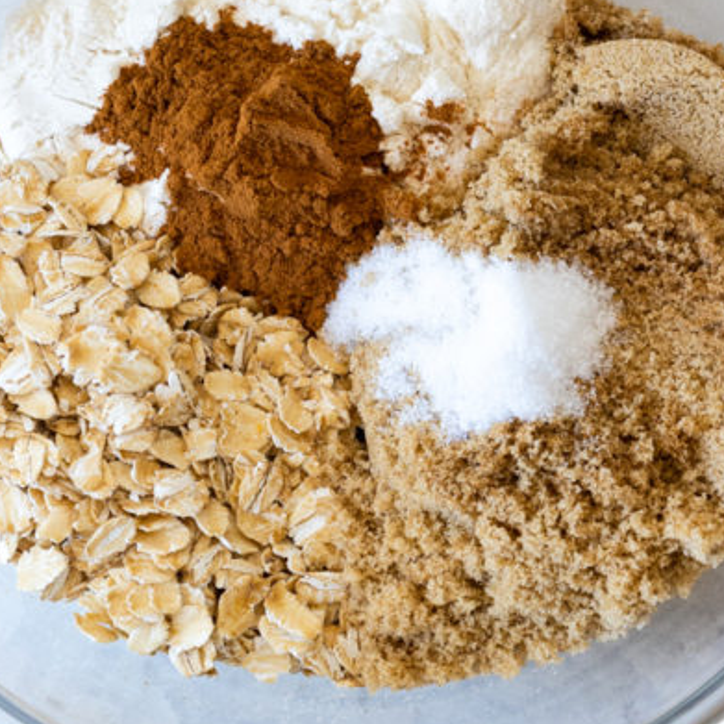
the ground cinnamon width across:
6.2 cm
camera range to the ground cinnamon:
49.1 cm
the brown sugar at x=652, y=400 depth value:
48.2 cm
